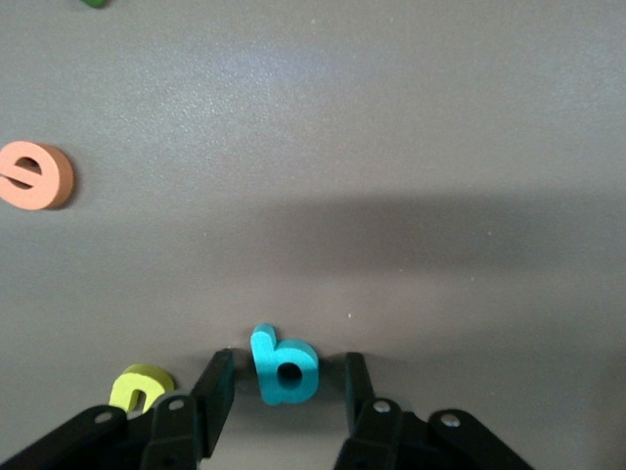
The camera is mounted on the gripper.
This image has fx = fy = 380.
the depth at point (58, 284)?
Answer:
15.7 cm
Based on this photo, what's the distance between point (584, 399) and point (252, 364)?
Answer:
13.5 cm
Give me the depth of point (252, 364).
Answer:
15.8 cm
